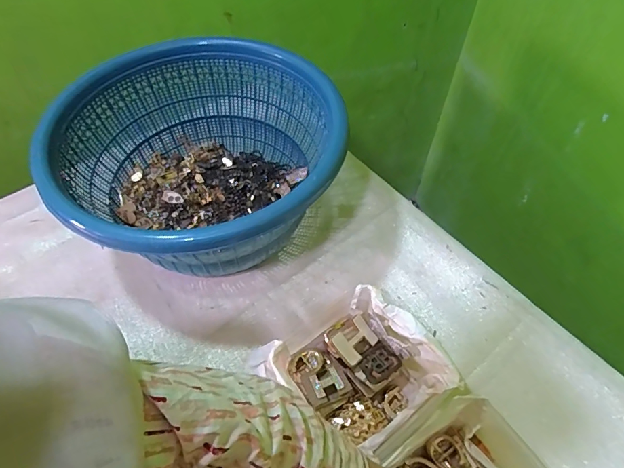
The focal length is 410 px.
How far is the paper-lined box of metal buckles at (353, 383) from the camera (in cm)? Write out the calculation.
Edge pixels: (249, 357), (397, 464)
Physical size ~ 21.6 cm
Size in the image = sqrt((397 - 249)**2 + (464 - 357)**2) = 183 px
Depth = focal length * physical size / size in the image = 410 * 21.6 / 183 = 48.4 cm
